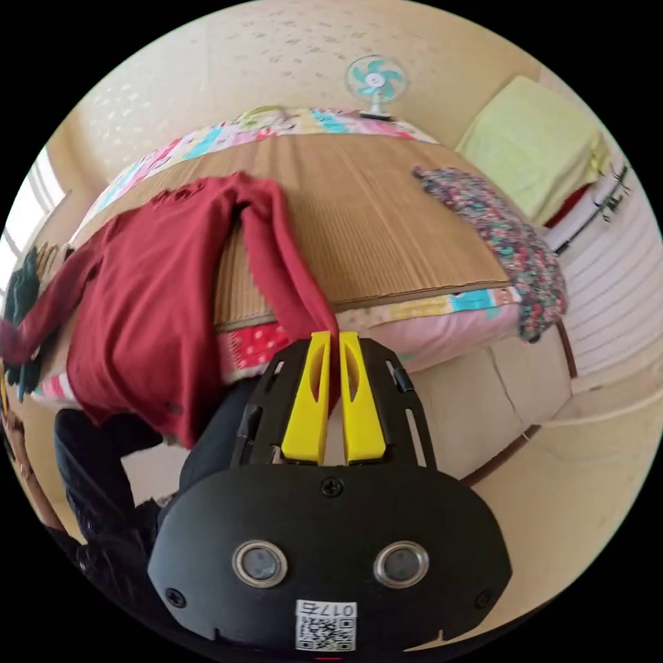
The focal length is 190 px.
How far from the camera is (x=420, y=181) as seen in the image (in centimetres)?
46.0

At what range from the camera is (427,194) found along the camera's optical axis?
0.444 metres

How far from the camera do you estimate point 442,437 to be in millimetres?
843

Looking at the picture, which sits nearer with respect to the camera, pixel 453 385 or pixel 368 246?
pixel 368 246

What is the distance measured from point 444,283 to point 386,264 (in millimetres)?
121

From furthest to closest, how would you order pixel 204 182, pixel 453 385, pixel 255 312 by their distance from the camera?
pixel 453 385, pixel 204 182, pixel 255 312

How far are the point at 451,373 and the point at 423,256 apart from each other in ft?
2.836

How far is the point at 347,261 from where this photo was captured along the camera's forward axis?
1.079 ft

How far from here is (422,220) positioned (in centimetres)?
39.1

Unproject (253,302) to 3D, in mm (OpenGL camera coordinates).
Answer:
(-120, 52, -282)

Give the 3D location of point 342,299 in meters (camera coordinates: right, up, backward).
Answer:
(0.017, 0.058, -0.303)

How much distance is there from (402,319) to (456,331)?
134 millimetres

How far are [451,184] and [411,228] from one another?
0.280m

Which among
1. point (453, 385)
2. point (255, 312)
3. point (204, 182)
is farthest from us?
point (453, 385)

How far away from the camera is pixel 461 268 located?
13.71 inches

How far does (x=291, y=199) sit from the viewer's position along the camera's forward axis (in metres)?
0.385

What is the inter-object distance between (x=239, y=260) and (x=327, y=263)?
157mm

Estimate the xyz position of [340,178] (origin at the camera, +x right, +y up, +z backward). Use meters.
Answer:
(0.023, 0.436, -0.434)

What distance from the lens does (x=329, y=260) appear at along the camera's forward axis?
0.327 m

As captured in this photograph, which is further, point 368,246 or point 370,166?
point 370,166

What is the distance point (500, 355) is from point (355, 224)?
1299 millimetres

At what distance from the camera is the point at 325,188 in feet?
1.343

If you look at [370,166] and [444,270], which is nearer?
[444,270]
